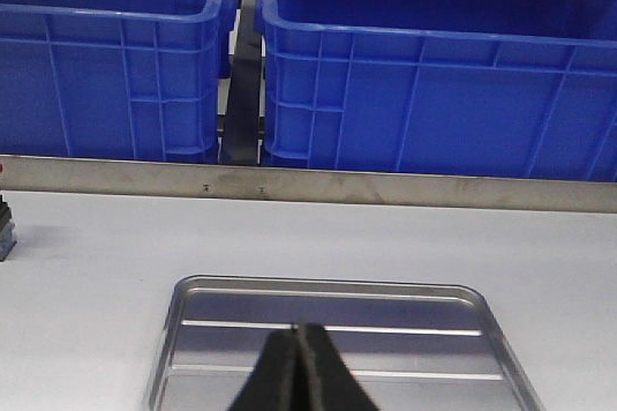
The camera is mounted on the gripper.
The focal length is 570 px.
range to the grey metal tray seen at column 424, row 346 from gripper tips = 30.3 cm.
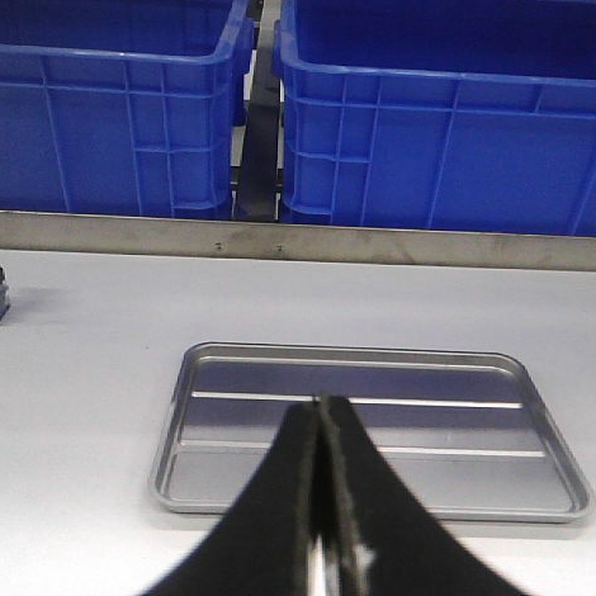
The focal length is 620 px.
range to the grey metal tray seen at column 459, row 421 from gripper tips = 30.2 cm.
